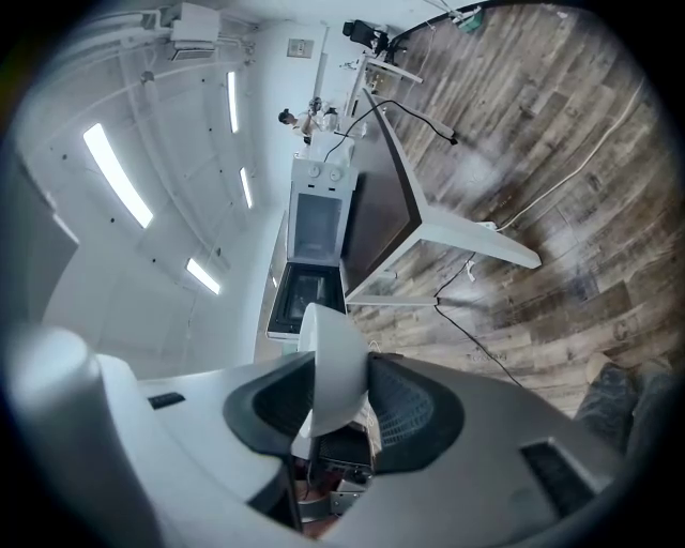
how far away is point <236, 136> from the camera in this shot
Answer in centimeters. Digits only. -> 275.6
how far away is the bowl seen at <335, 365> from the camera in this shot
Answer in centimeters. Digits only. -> 9.0
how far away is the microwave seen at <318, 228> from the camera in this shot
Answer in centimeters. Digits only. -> 65.5
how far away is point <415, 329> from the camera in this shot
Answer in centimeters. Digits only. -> 125.1
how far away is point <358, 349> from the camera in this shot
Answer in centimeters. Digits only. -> 10.0
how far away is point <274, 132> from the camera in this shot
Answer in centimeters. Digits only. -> 308.6
